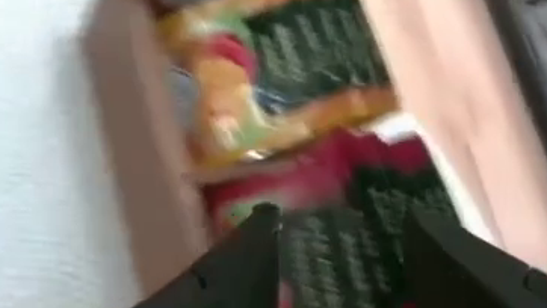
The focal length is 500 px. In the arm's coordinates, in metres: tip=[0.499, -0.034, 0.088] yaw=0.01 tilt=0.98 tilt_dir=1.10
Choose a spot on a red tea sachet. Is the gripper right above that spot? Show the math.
Red tea sachet: at (331, 281)
Going straight down, the gripper lands at: (175, 287)
Offset right in the picture ≈ 0.020 m
Offset up in the picture ≈ -0.006 m
Picture right, in the arm's axes = (cos(yaw), sin(yaw)) = (cos(0.01), sin(0.01)) = (1.000, 0.010)
Picture up, in the arm's axes = (-sin(yaw), cos(yaw)) = (-0.010, 1.000)
Move = offset right · picture right + offset up · picture up = 0.020 · (1.000, 0.010) + (-0.006) · (-0.010, 1.000) = (0.020, -0.006) m
Target = tip + move = (0.499, -0.034) + (0.020, -0.006) = (0.519, -0.040) m
Distance to move = √(0.020² + (-0.006)²) = 0.021 m
Lined up (within 0.02 m)? 0.021 ≥ 0.02, so no
